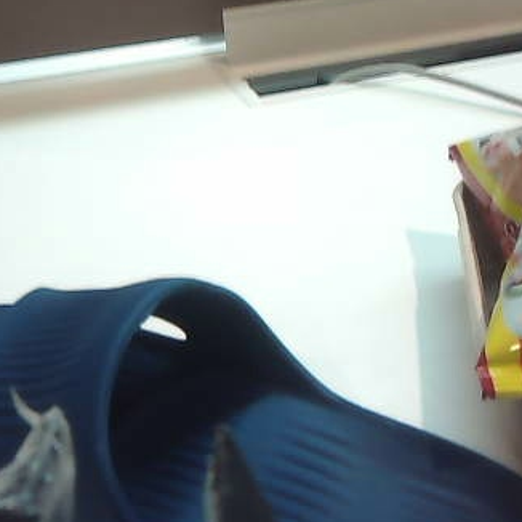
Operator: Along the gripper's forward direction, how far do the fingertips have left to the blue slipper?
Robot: 0.102 metres
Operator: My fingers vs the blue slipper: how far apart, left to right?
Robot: left: 0.047 metres
